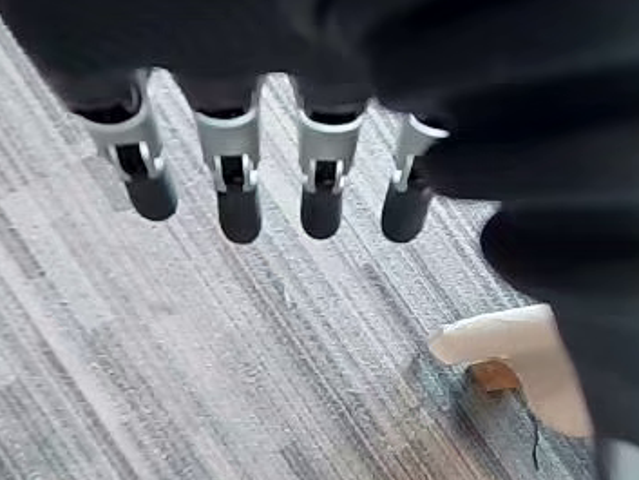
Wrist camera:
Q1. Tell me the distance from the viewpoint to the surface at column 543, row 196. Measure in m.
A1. Roughly 0.064 m

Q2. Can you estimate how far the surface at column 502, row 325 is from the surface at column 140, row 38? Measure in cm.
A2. Roughly 52.3 cm

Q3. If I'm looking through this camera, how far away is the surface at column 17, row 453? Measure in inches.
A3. Roughly 18.5 in

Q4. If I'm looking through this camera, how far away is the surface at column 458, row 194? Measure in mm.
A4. Roughly 74 mm

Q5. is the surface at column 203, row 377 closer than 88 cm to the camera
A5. Yes

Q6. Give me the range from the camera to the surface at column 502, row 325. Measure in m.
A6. Roughly 0.547 m

